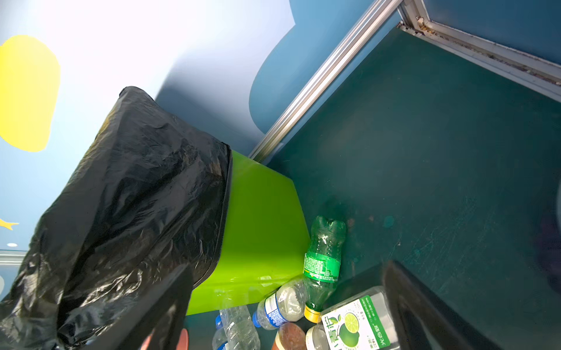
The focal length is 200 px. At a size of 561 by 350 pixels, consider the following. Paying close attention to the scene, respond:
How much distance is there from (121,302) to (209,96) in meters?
0.37

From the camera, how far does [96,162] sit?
19.9 centimetres

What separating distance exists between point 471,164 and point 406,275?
28.3cm

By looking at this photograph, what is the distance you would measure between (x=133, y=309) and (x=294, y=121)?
0.45 meters

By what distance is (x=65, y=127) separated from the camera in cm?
41.8

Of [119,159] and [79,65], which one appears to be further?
[79,65]

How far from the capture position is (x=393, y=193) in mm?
329

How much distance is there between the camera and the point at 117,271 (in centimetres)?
18.1

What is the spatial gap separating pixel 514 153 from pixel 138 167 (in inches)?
17.68

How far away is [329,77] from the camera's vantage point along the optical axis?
1.437 ft

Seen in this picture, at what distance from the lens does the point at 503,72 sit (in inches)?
10.62

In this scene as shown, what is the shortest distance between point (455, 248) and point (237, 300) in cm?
35.4

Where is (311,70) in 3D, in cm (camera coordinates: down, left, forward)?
(-20.7, -7.2, 47.3)

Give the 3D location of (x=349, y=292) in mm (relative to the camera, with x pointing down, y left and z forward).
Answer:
(205, -115, 332)

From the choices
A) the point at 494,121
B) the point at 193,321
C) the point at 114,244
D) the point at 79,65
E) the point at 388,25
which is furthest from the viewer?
the point at 193,321

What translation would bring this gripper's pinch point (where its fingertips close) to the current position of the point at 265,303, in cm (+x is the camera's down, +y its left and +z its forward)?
(20.9, 3.1, 29.2)

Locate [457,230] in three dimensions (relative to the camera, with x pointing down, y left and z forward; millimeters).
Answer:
(84, -231, 258)

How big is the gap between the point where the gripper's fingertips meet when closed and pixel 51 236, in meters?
0.19

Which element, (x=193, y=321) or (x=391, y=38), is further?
(x=193, y=321)

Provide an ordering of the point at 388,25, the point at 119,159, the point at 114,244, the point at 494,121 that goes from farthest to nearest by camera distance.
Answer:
the point at 388,25
the point at 494,121
the point at 119,159
the point at 114,244

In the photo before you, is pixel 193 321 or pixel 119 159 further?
pixel 193 321

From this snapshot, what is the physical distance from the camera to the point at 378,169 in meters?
0.36

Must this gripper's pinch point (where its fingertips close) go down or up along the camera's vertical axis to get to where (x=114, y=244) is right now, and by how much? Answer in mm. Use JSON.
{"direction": "down", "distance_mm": 21}

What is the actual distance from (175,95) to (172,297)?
0.44 metres

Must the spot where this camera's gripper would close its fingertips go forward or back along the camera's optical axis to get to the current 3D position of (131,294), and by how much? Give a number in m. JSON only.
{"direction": "forward", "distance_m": 0.102}

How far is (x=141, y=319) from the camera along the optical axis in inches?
2.55

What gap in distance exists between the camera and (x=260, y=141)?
1.869 feet
